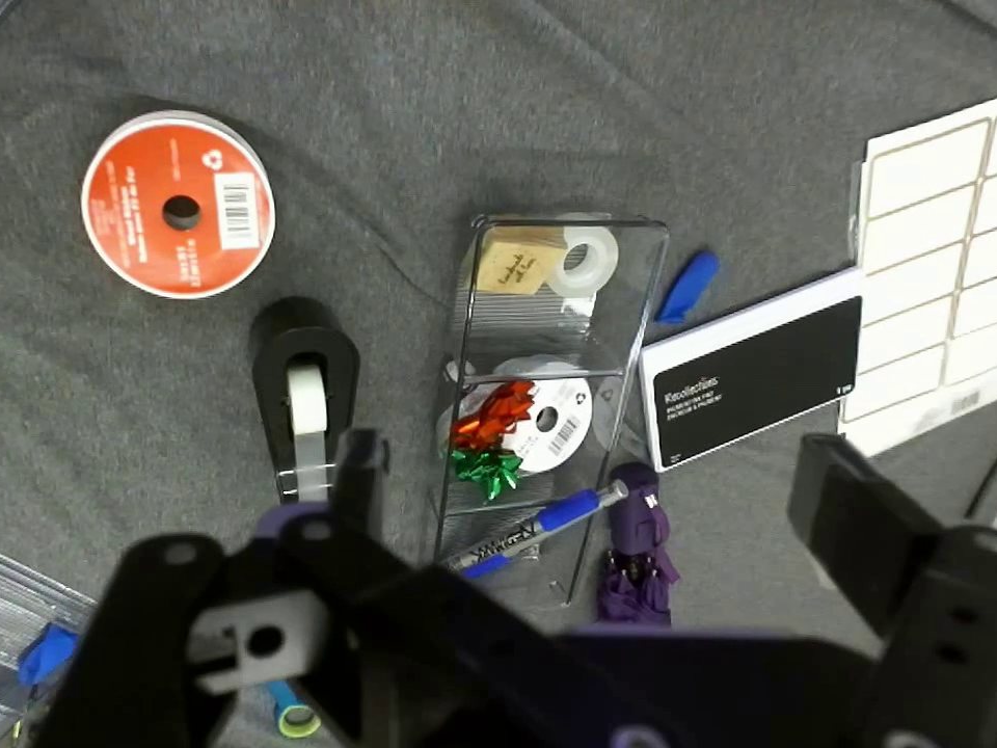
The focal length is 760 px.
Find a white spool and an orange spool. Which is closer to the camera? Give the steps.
White spool: at (564, 442), depth ≈ 57.1 cm
Orange spool: at (154, 239), depth ≈ 41.8 cm
Comparison: 41.8 < 57.1
Answer: orange spool
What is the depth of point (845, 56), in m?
0.514
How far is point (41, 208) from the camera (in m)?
0.421
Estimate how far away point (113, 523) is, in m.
0.535
